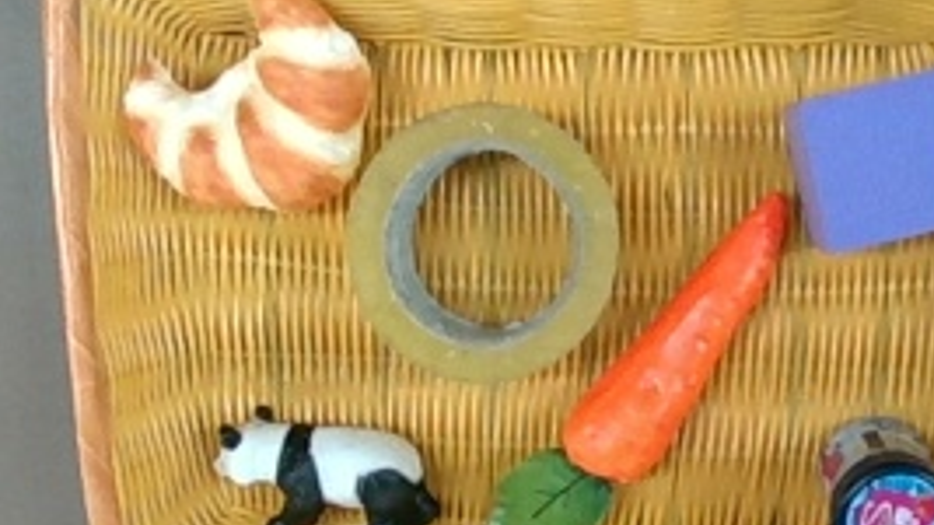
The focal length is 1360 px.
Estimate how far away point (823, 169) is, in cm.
52.7
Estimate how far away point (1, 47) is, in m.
0.592
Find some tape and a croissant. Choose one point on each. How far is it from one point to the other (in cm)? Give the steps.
Tape: pixel (484, 239), depth ≈ 60.0 cm
Croissant: pixel (253, 99), depth ≈ 54.6 cm
Difference across the image ≈ 10.0 cm
Depth difference = 60.0 - 54.6 = 5.4 cm
Total distance = sqrt(difference across the image^2 + depth difference^2) = sqrt(10.0^2 + 5.4^2) = 11.4 cm
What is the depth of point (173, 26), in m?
0.569
